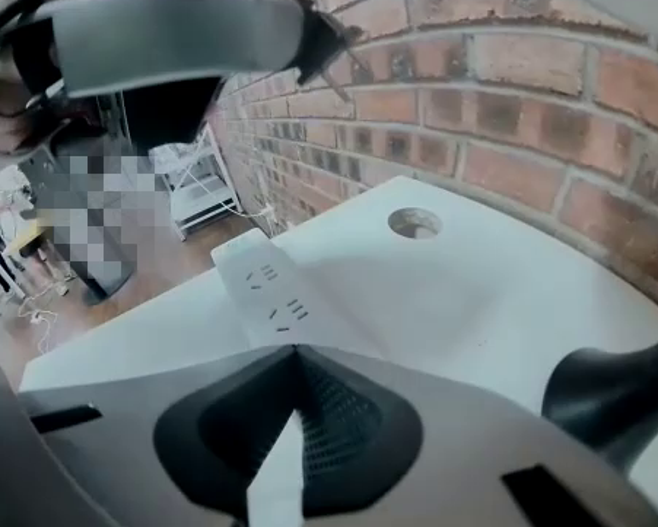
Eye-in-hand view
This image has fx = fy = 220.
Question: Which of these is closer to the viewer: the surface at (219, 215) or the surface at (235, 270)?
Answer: the surface at (235, 270)

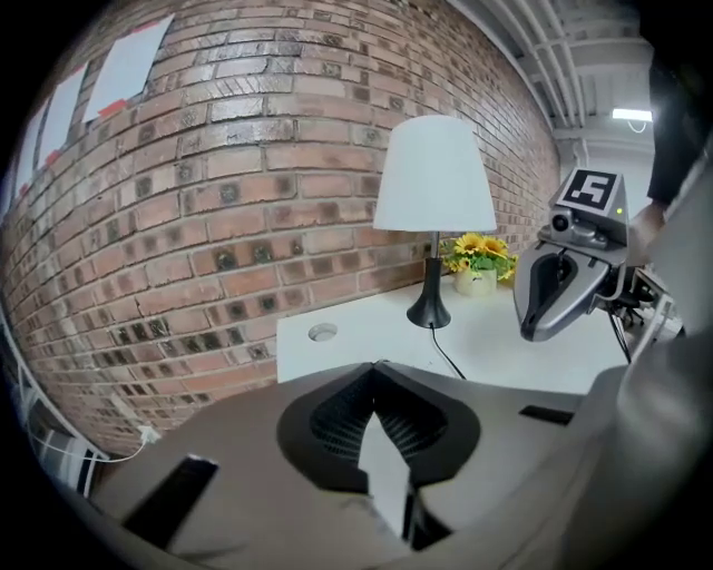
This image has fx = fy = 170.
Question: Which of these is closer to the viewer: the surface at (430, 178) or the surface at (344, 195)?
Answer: the surface at (430, 178)

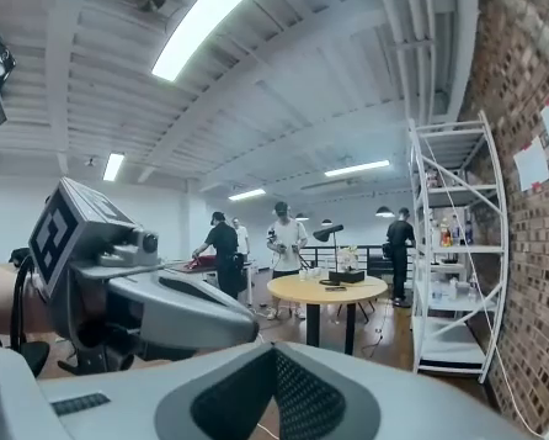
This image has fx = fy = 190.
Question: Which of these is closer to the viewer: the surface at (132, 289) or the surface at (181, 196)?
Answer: the surface at (132, 289)

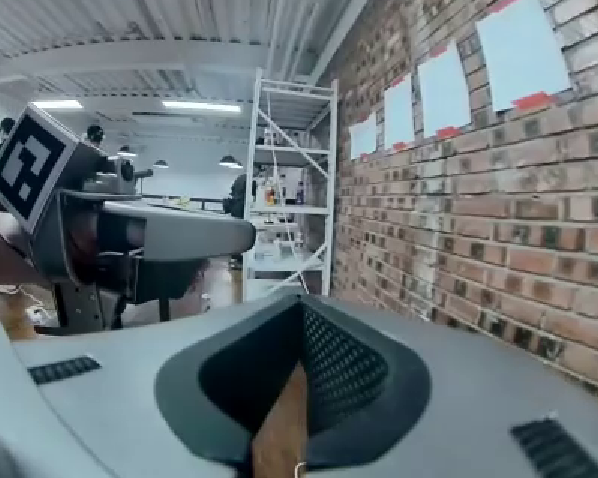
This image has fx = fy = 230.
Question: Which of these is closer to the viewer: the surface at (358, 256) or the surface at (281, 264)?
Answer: the surface at (358, 256)

